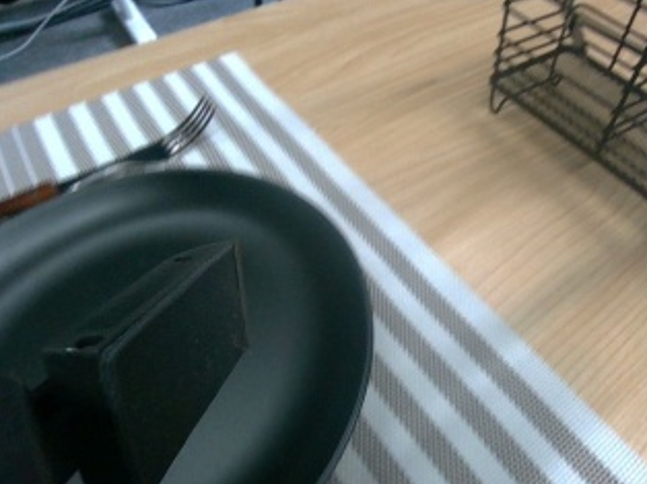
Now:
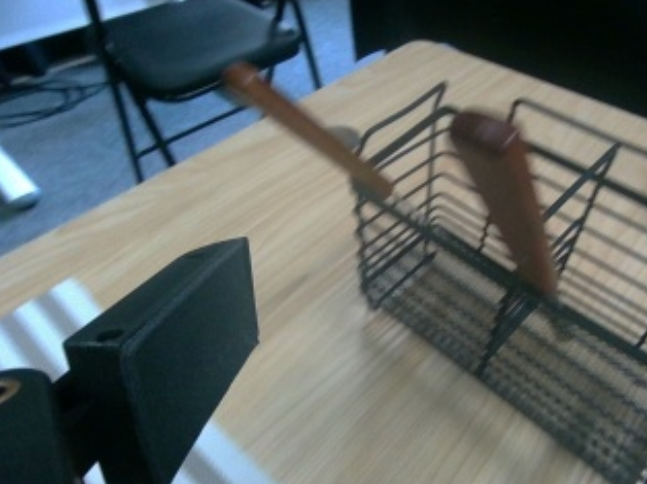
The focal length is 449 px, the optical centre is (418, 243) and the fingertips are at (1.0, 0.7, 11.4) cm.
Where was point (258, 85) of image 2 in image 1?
out of view
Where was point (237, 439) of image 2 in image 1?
[364, 177]
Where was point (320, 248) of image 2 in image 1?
[449, 62]
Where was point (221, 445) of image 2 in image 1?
[349, 177]
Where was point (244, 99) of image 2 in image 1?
out of view
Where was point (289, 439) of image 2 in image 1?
[409, 186]
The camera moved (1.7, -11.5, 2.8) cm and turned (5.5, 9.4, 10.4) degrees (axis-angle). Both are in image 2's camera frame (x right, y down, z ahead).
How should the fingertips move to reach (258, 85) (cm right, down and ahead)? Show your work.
Match in image 1: out of view, so can't triangulate
Depth by eye ≈ 14.8 cm
Right of the camera = (x − centre x) × depth ÷ focal length = (258 − 418) × 14.8 ÷ 449 = -5.3 cm
Down from the camera = (y − centre y) × depth ÷ focal length = (85 − 243) × 14.8 ÷ 449 = -5.2 cm
From the fingertips = (right, down, depth) − fingertips = (-5.3, -5.2, 14.8) − (1.0, 0.7, 11.4) = (-6.3, -5.9, 3.4) cm
Is that point where the fingertips would close? no
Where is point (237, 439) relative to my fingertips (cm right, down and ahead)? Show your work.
Match in image 1: (364, 177)
Lens distortion: small
Without the rotation = (364, 177) rotated by (-5.5, -9.4, -10.4) degrees = (281, 237)
Disparity in y = 237 − 439 = -202 px
Pixels from centre = 237 − 243 = -6 px
Depth = (focal length × move down − pixels from centre × move ahead) ÷ disparity = (449 × (-11.5) − (-6) × 2.8) ÷ (-202) = (-5163.5 − (-16.8)) ÷ (-202) = -5146.7 ÷ (-202) = 25.5 cm
Right of the camera = (x − centre x) × depth ÷ focal length = (237 − 418) × 25.5 ÷ 449 = -10.3 cm
Down from the camera = (y − centre y) × depth ÷ focal length = (439 − 243) × 25.5 ÷ 449 = 11.1 cm
From the fingertips = (right, down, depth) − fingertips = (-10.3, 11.1, 25.5) − (1.0, 0.7, 11.4) = (-11.3, 10.4, 14.1) cm
Is that point where the fingertips would close? no
